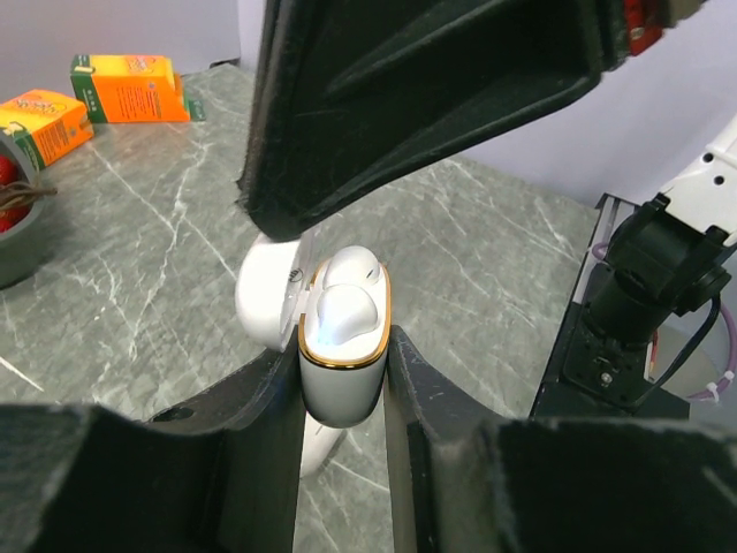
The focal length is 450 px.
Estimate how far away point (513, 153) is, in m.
0.711
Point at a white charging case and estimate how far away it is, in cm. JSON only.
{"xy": [278, 298], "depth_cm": 10.3}
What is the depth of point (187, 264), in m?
0.456
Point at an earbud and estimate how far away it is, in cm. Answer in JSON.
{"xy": [354, 265], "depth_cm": 12.7}
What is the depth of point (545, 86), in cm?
9.1
